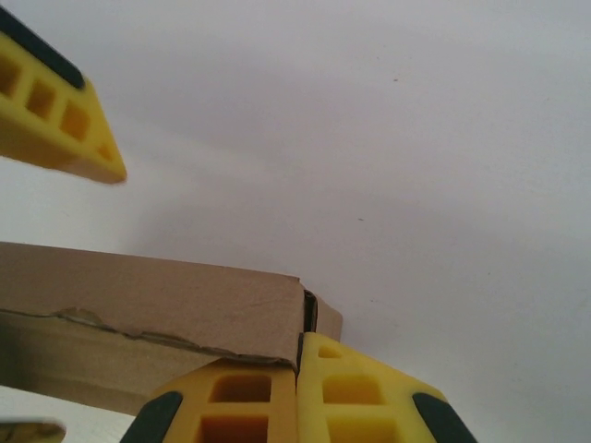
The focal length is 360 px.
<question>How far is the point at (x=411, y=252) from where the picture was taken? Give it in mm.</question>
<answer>approx. 205 mm</answer>
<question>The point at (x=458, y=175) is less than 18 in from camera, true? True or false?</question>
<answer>true</answer>
